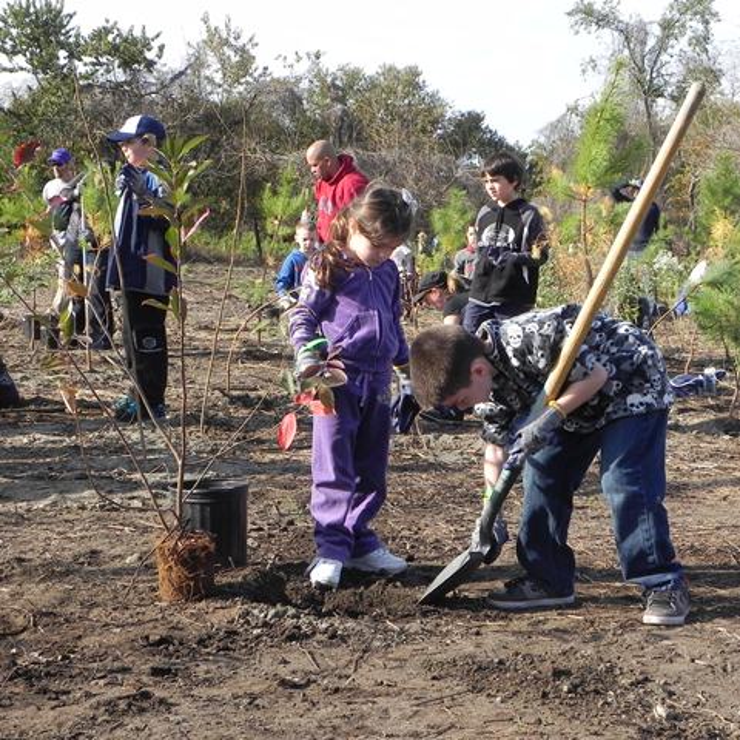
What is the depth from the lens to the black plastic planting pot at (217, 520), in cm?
434.4
